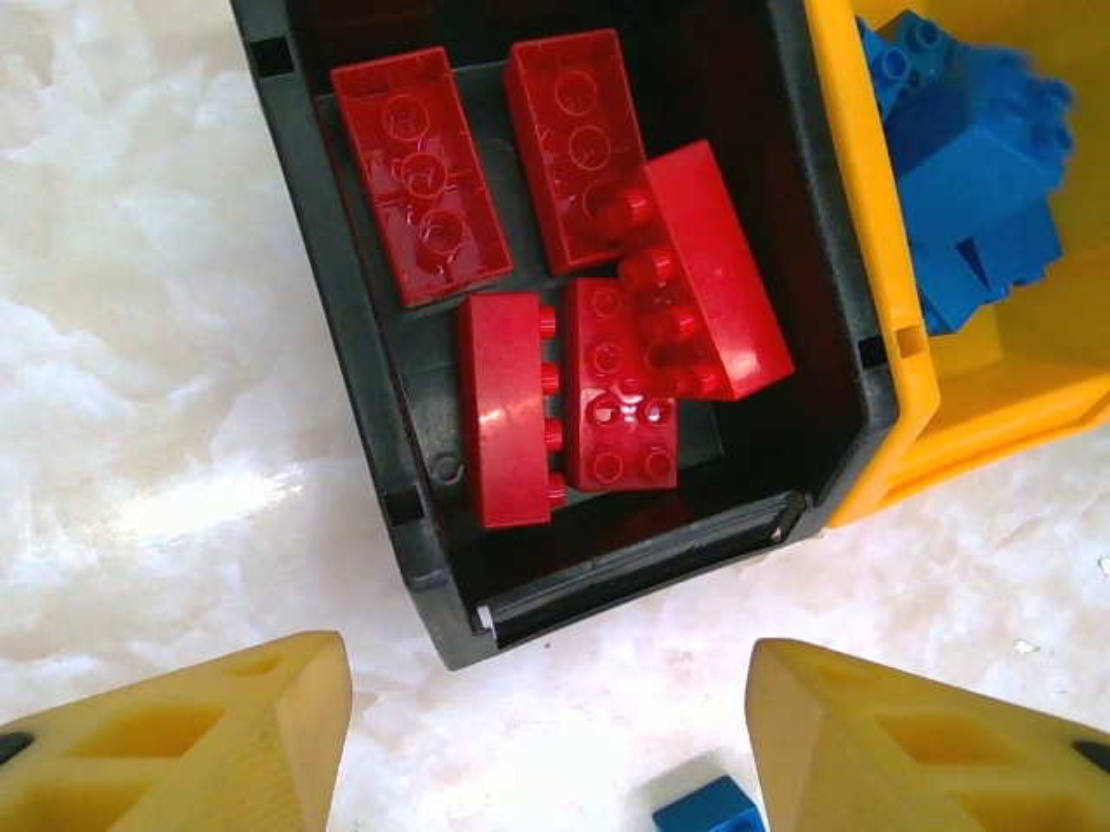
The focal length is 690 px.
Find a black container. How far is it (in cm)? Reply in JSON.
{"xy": [722, 70], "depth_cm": 17.4}
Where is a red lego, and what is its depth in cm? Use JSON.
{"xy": [399, 103], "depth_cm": 18.6}
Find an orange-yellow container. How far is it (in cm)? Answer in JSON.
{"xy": [1018, 380], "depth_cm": 23.1}
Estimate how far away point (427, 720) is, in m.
0.218
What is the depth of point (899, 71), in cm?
21.1
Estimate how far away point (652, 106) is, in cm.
21.2
